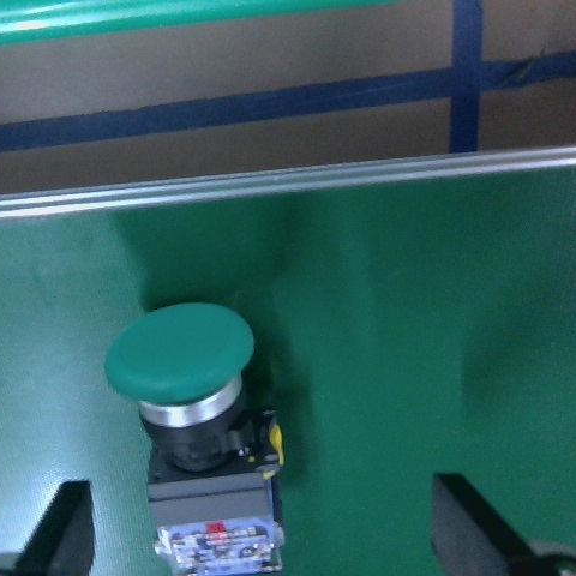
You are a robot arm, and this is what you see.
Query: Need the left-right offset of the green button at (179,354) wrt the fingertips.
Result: Left 21 mm
